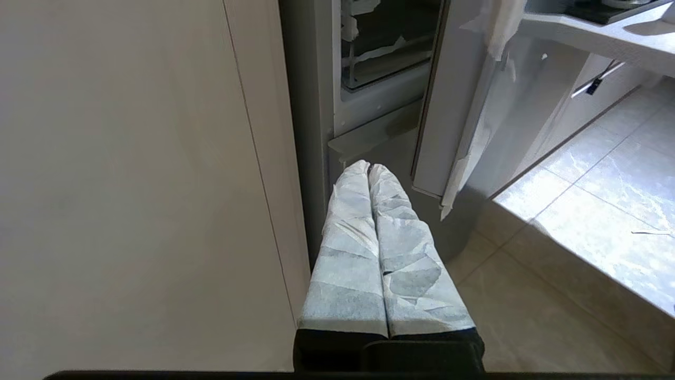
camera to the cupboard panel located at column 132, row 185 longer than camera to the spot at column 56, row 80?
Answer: Yes.
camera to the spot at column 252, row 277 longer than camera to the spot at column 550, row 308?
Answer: No.
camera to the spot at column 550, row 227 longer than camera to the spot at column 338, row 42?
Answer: Yes.
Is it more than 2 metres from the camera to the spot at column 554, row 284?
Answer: No.
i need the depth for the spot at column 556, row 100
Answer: 1.283 metres.
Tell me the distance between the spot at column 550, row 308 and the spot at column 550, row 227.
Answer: 0.401 metres.
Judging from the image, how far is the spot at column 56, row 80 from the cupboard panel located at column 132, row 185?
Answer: 0.140 metres.
